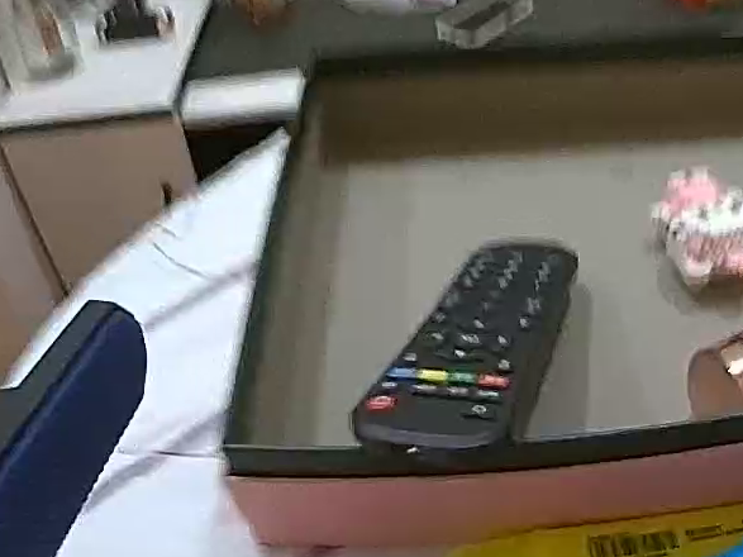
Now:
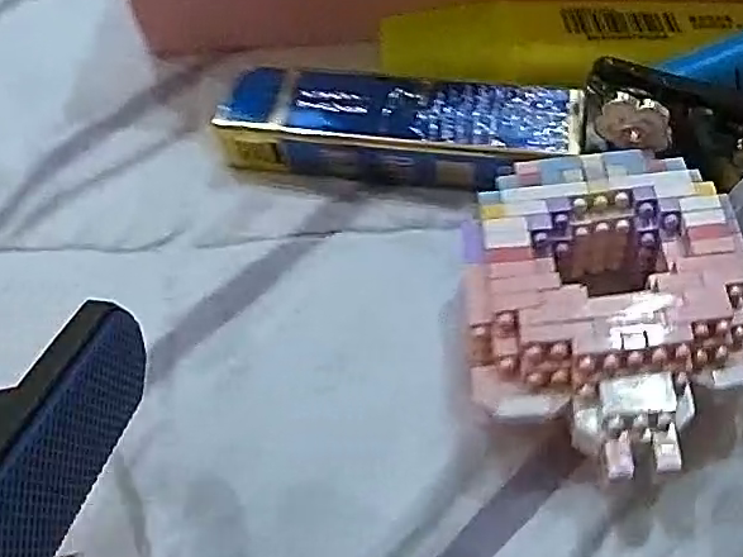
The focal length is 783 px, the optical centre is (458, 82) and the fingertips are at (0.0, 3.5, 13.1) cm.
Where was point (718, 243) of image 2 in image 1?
out of view
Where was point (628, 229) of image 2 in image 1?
out of view
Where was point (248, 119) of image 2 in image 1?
out of view
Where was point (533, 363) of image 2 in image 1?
out of view
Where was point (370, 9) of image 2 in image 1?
[438, 535]
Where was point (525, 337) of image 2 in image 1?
out of view
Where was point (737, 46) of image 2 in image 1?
out of view
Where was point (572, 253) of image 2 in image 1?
out of view
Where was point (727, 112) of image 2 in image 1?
out of view
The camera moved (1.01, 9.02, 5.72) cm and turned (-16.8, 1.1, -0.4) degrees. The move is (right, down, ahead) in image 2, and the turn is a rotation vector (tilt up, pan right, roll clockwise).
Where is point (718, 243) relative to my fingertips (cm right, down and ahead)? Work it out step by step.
In image 1: out of view, so can't triangulate
Estimated depth ~ 12.7 cm
Right of the camera ~ 4.5 cm
Down from the camera ~ 2.8 cm
From the fingertips = (right, down, depth) - fingertips = (4.5, 2.8, 12.7) - (0.0, 3.5, 13.1) = (4.5, -0.7, -0.4) cm
Would closing now pinch that exact spot? maybe
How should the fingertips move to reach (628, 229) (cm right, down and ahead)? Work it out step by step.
In image 1: out of view, so can't triangulate
Estimated depth ~ 13.1 cm
Right of the camera = (x - centre x) * depth / focal length = (628 - 458) * 13.1 / 783 = 2.8 cm
Down from the camera = (y - centre y) * depth / focal length = (229 - 82) * 13.1 / 783 = 2.5 cm
From the fingertips = (right, down, depth) - fingertips = (2.8, 2.5, 13.1) - (0.0, 3.5, 13.1) = (2.8, -1.0, 0.0) cm
Would closing now pinch that exact spot? maybe
